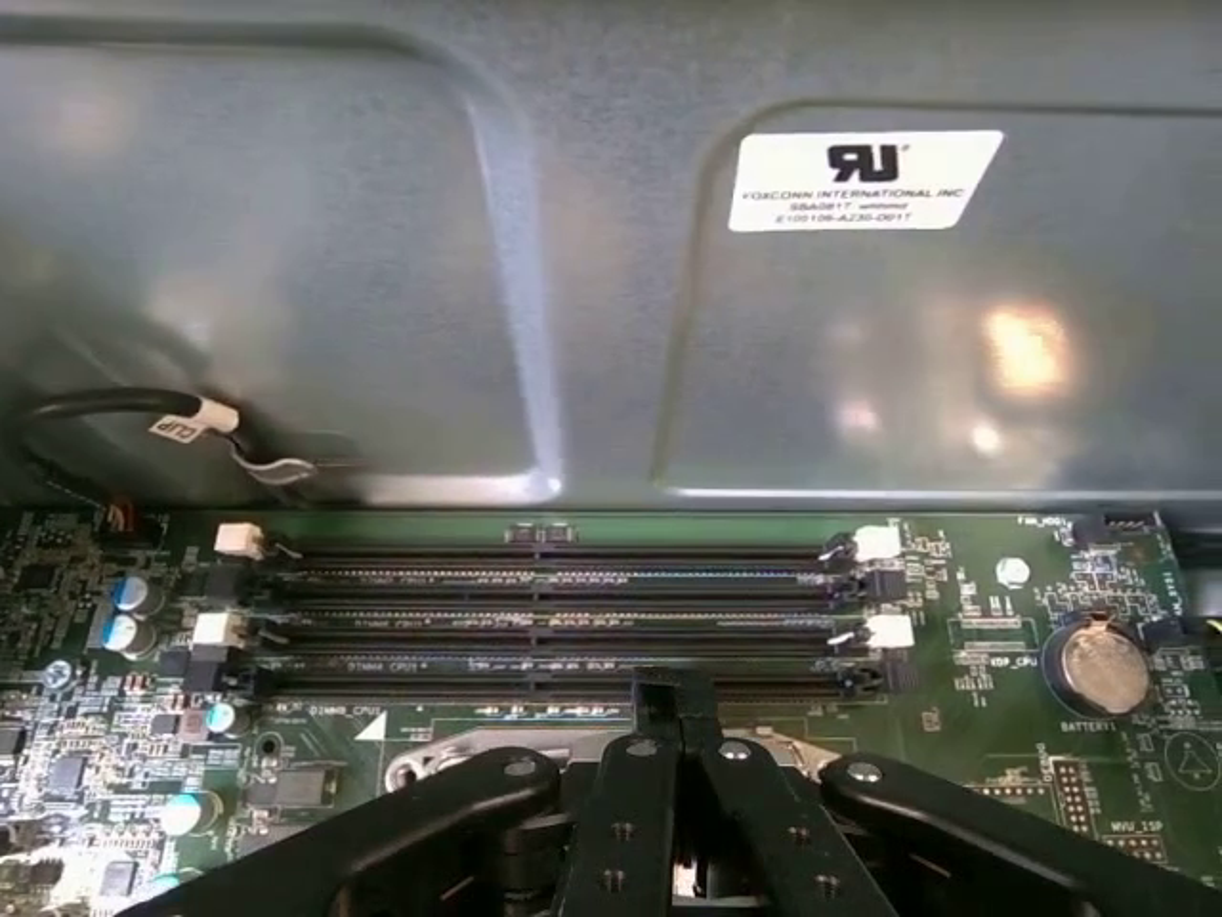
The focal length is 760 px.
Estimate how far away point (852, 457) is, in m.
0.167
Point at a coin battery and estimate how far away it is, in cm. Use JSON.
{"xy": [1100, 663], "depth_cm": 17.3}
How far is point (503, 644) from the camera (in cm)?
17.7
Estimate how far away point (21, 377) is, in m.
0.134
